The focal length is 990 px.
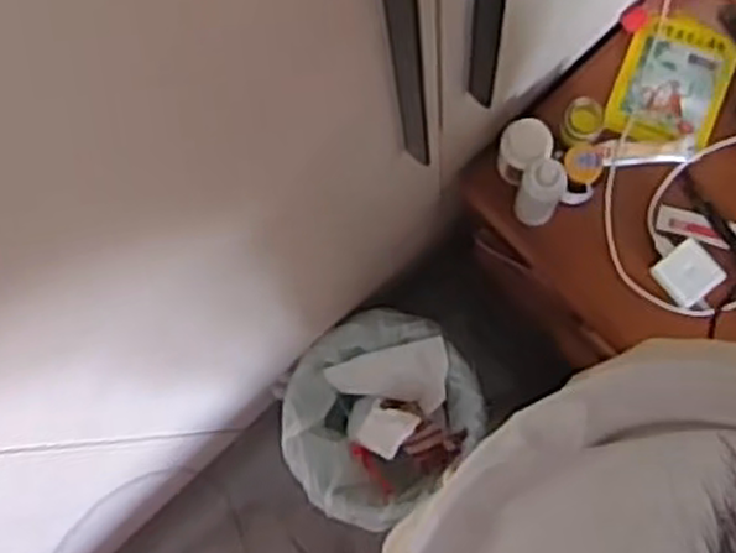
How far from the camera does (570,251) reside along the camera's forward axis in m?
1.061

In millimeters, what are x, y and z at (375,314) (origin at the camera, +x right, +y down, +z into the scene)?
(10, 51, 1316)

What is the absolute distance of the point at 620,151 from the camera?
3.436ft

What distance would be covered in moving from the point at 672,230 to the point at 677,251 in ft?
0.094

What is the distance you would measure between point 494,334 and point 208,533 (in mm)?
759

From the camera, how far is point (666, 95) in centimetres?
106.4

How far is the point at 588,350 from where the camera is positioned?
112.1 cm

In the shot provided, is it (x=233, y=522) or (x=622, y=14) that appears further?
(x=233, y=522)

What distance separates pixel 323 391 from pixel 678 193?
20.46 inches

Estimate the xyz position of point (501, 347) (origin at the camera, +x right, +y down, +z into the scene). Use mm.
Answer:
(285, 150, 2095)

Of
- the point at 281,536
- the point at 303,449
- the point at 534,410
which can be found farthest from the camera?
the point at 281,536

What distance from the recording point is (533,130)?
98.2cm

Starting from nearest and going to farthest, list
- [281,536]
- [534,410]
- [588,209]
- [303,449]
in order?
[534,410] → [588,209] → [303,449] → [281,536]

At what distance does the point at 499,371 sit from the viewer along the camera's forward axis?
212.0cm

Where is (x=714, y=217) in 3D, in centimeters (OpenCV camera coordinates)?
(36.7, -6.3, 104.1)

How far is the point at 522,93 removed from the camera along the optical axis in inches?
39.45

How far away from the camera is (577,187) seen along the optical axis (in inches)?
39.99

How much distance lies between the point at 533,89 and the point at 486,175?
0.336 ft

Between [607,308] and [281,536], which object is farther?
[281,536]

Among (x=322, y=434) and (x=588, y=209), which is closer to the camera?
(x=588, y=209)

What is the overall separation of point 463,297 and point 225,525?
2.305 feet

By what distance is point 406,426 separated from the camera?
4.097 ft
